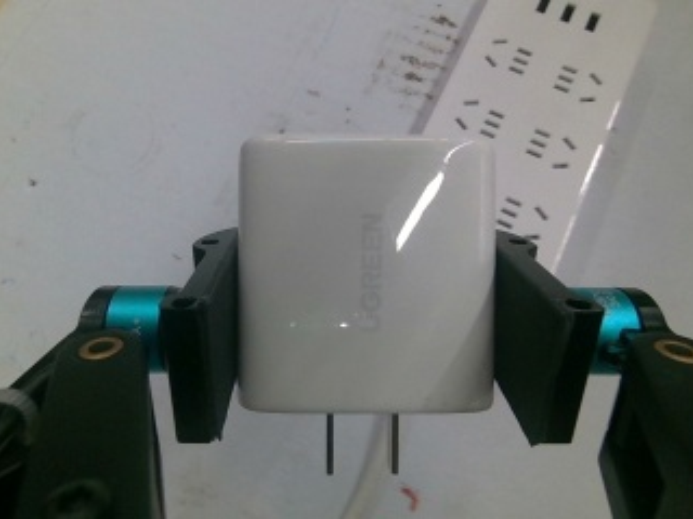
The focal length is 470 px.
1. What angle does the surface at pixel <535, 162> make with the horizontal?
3 degrees
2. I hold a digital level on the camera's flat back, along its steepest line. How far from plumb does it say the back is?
73 degrees
